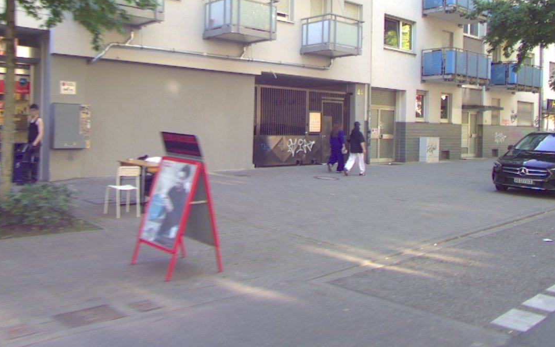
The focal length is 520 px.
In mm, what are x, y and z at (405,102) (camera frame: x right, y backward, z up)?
(5270, -22762, 2901)

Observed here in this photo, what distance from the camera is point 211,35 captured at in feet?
46.6

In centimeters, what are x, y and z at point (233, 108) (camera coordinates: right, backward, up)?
(-134, -1550, 187)

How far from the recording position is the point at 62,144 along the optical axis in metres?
11.3

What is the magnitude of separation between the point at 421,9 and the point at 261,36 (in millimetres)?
10224

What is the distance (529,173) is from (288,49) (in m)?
7.47

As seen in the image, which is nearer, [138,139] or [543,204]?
[543,204]

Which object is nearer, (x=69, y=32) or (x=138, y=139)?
(x=69, y=32)

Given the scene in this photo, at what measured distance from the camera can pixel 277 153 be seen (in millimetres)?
17317

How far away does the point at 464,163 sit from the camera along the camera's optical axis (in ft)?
73.8

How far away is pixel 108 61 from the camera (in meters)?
12.3

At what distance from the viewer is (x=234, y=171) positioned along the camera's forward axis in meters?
14.6

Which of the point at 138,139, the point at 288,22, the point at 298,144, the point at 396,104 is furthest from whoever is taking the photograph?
the point at 396,104

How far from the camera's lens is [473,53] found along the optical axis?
23.6 meters

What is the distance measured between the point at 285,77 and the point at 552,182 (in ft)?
29.5

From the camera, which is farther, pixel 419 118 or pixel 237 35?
pixel 419 118

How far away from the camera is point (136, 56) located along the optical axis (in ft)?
41.4

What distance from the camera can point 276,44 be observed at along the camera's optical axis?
1631 cm

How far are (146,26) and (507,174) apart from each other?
9.71 m

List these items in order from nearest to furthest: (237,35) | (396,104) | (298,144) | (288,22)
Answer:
(237,35), (288,22), (298,144), (396,104)

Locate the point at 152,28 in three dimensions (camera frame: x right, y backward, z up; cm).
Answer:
(-323, -1289, 363)

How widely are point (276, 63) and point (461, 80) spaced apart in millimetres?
12674

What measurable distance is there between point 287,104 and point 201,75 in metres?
8.98
